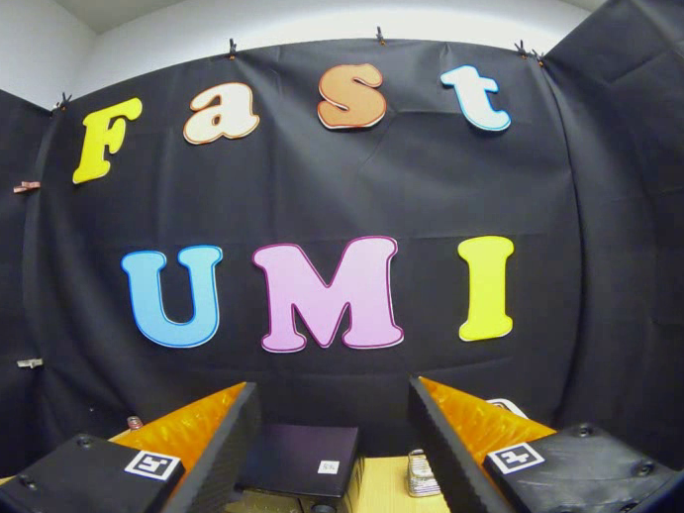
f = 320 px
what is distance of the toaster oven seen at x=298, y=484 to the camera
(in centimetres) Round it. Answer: 35 cm
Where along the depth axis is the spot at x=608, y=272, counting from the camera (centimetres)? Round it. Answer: 75 cm
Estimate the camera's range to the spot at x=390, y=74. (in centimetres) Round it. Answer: 89 cm
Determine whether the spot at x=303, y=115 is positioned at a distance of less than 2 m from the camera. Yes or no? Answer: yes
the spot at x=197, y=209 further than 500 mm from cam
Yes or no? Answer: yes
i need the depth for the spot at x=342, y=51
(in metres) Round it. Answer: 0.91 m
